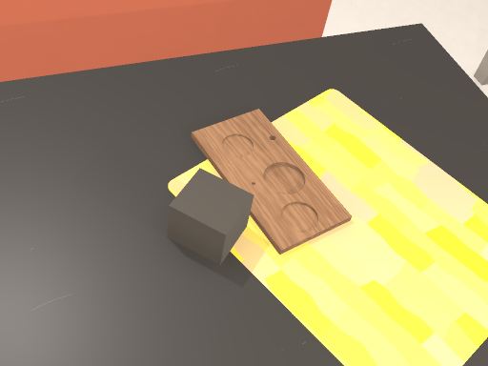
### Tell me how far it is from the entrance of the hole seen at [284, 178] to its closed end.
About 0.6 cm

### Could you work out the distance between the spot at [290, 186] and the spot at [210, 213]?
About 14.1 cm

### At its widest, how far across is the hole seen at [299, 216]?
About 4.3 cm

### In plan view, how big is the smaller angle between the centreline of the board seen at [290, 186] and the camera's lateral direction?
About 57°

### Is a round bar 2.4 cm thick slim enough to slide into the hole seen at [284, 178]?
Yep

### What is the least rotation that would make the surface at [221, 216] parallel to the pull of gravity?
About 90°

